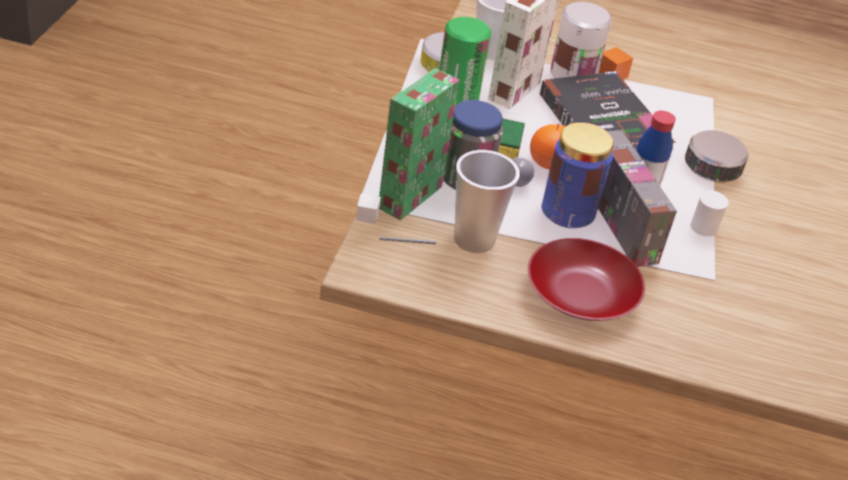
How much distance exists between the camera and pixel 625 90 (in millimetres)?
1713

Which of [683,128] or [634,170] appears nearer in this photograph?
[634,170]

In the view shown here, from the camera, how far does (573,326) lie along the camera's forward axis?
1359mm

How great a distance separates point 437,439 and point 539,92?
0.696 meters

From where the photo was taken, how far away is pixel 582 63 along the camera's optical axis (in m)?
1.720

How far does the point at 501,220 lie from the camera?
1.410 metres

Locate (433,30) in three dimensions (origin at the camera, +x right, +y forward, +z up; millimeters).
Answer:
(26, 3151, 577)

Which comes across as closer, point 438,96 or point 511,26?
point 438,96

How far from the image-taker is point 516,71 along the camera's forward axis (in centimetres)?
164.2

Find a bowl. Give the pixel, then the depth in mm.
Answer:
[586,279], 1419 mm

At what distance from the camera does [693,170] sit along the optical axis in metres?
1.613

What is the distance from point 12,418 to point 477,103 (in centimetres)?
105.5

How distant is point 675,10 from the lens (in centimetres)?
198.2

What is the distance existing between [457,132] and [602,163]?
0.621 ft

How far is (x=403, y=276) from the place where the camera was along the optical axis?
1390 millimetres

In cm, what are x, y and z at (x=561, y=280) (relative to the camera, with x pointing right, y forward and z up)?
(17.0, 141.3, -5.0)

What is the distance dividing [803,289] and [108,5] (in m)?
2.181

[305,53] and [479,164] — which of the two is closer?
[479,164]
